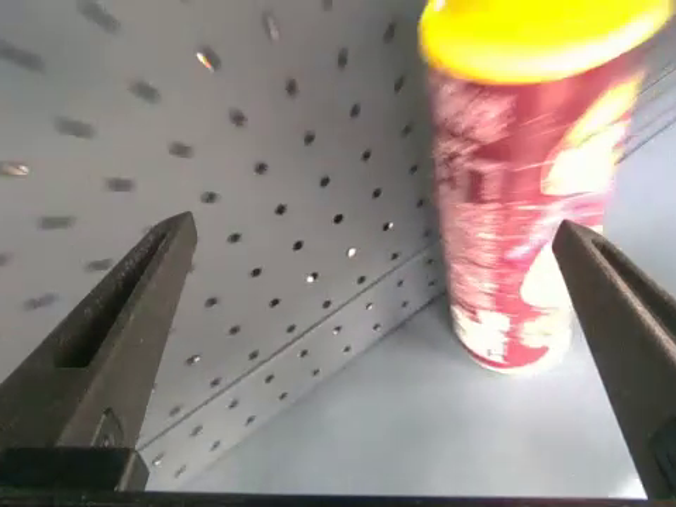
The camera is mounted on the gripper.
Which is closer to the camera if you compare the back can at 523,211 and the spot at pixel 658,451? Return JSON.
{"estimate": "spot at pixel 658,451"}
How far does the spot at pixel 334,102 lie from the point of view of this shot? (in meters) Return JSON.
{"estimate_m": 0.199}
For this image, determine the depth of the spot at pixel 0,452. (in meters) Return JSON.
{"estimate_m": 0.063}
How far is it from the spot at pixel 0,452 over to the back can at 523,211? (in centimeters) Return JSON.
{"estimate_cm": 17.1}
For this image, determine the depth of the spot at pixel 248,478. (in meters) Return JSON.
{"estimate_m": 0.269}
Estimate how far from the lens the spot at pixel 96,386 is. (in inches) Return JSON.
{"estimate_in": 3.0}
